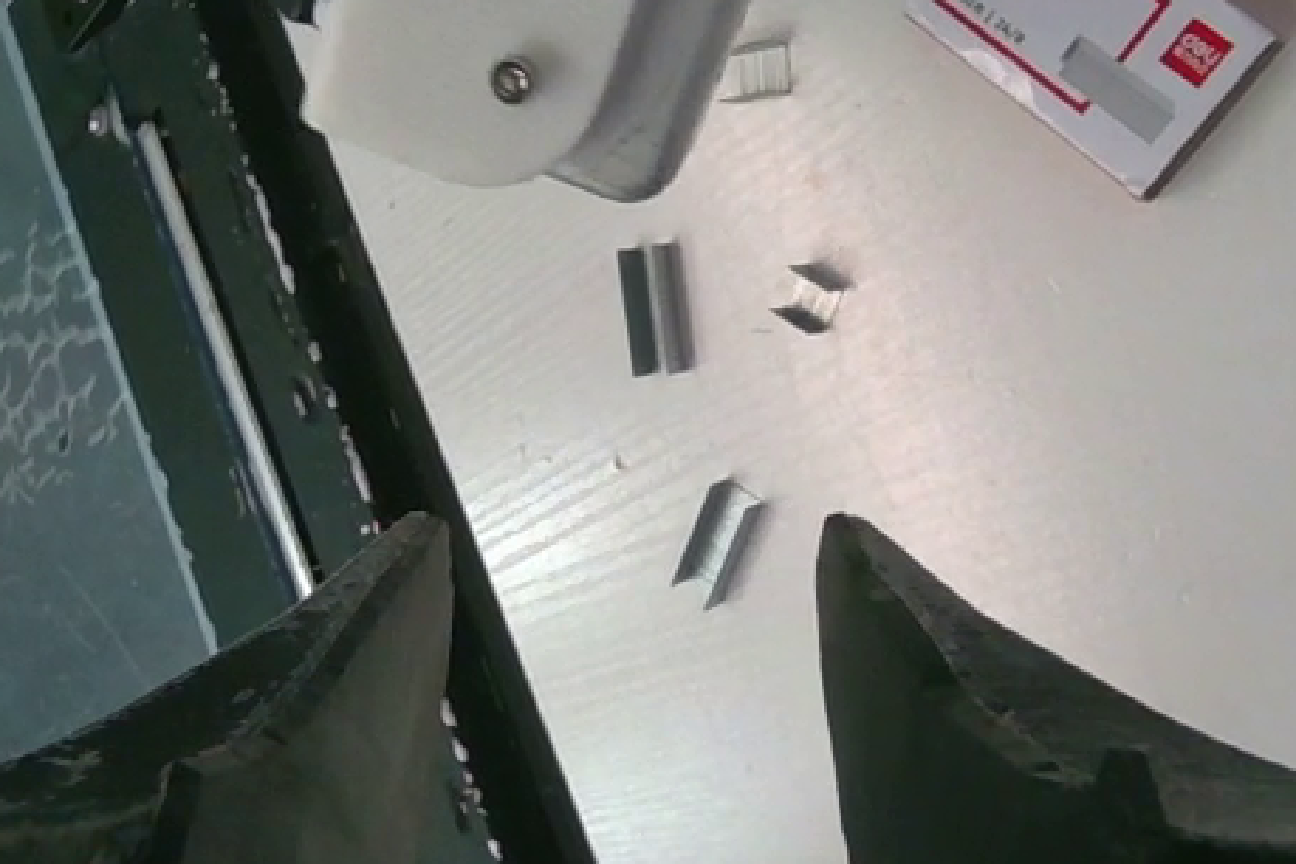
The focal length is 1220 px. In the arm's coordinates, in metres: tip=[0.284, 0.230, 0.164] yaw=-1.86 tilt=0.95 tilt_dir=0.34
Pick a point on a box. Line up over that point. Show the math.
Box: at (1105, 38)
Spot straight below the gripper: (1075, 381)
Gap right in the image ~ 0.006 m
Gap up in the image ~ 0.072 m
Image right, in the arm's axes = (cos(yaw), sin(yaw)) = (cos(-1.86), sin(-1.86)) = (-0.285, -0.958)
Image up, in the arm's axes = (-sin(yaw), cos(yaw)) = (0.958, -0.285)
Move = gap right * image right + gap up * image up = 0.006 * (-0.285, -0.958) + 0.072 * (0.958, -0.285) = (0.067, -0.026) m
Target = tip + move = (0.284, 0.230) + (0.067, -0.026) = (0.351, 0.204) m
Distance to move = sqrt(0.067**2 + (-0.026)**2) = 0.072 m
Lined up already (within 0.02 m)? 0.072 >= 0.02, so no
